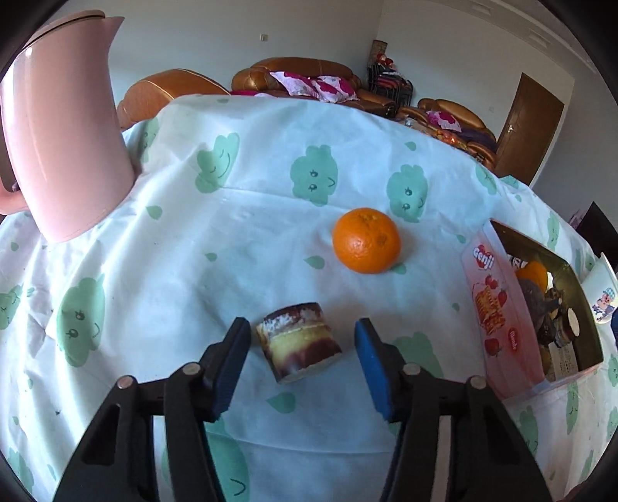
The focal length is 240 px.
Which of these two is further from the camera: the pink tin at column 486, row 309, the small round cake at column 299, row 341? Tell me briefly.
Looks like the pink tin.
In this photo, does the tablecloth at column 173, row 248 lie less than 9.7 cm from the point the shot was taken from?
No.
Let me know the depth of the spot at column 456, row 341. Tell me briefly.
Close to 13.2 cm.
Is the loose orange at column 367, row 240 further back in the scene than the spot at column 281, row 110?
No.
